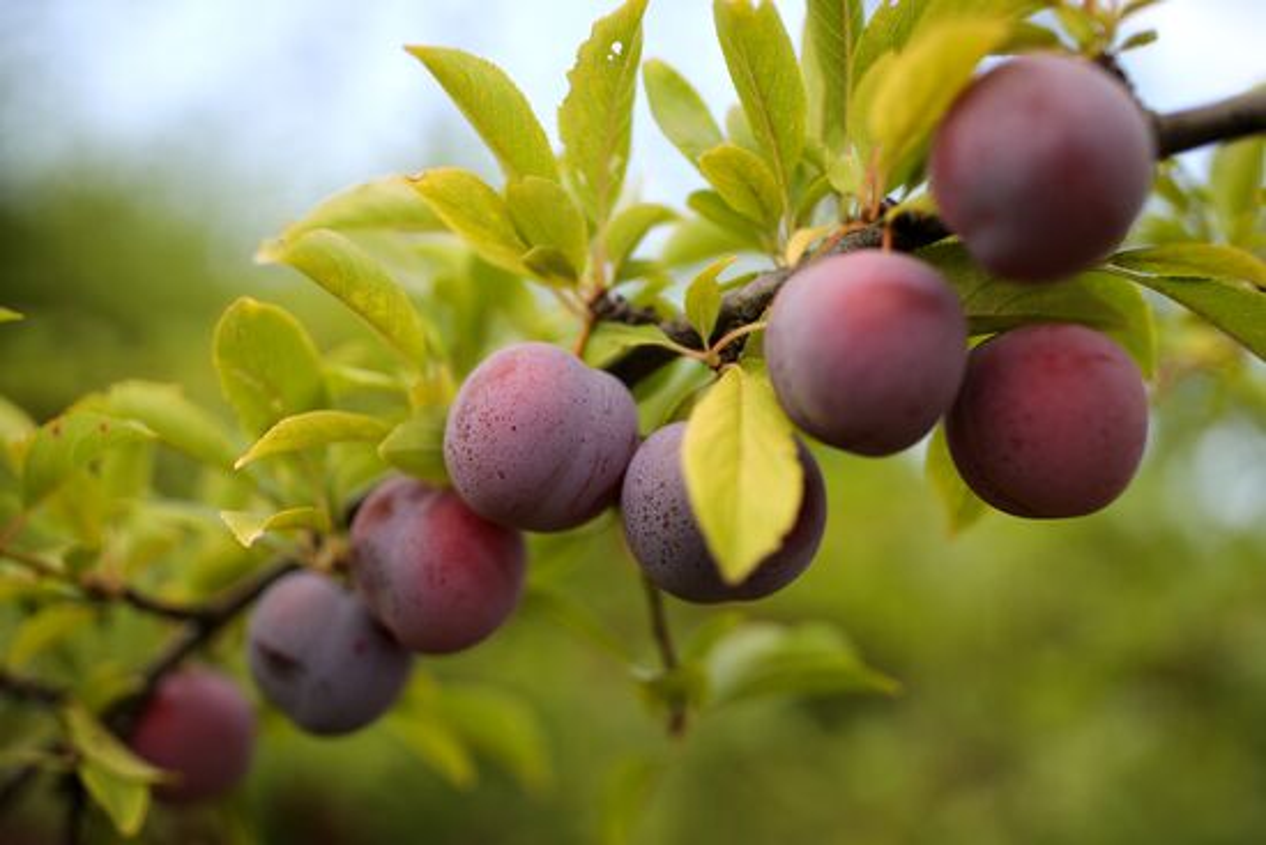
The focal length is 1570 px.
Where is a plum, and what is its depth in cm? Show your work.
Pixel: (684, 539)
Edge pixels: (620, 500), (811, 560)
Apparent span = √((811 - 620)² + (560 - 500)²) = 200 px
True span ≈ 4.1 cm
Depth = focal length × true span / apparent span = 1570 × 4.1 / 200 = 32.2 cm
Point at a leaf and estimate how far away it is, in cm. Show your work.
Pixel: (1048, 302)
Edge pixels: (919, 256), (1154, 328)
Apparent span = √((1154 - 919)² + (328 - 256)²) = 246 px
True span ≈ 5.0 cm
Depth = focal length × true span / apparent span = 1570 × 5.0 / 246 = 31.9 cm
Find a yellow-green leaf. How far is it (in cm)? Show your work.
Pixel: (742, 470)
Edge pixels: (737, 367), (746, 576)
Apparent span = √((746 - 737)² + (576 - 367)²) = 209 px
True span ≈ 3.8 cm
Depth = focal length × true span / apparent span = 1570 × 3.8 / 209 = 28.5 cm
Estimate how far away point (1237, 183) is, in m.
0.41
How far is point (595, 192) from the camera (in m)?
0.38
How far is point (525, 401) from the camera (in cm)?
33.5
